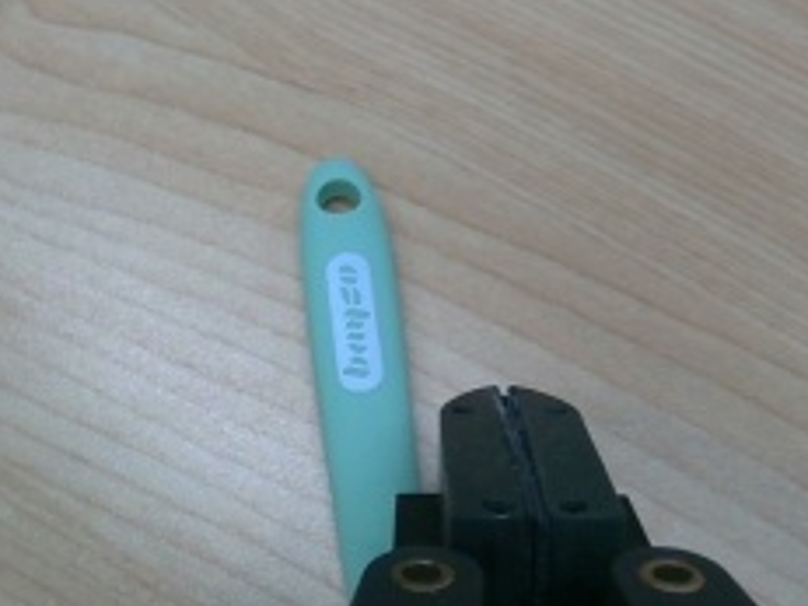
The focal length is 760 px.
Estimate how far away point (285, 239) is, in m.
0.131
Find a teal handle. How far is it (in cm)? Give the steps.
Pixel: (355, 324)
Edges: (318, 378), (404, 368)
Apparent span = sqrt((404 - 318)^2 + (378 - 368)^2) = 87 px
True span ≈ 1.3 cm
Depth = focal length * true span / apparent span = 760 * 1.3 / 87 = 11.4 cm
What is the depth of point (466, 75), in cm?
14.5
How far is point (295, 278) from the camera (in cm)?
12.8
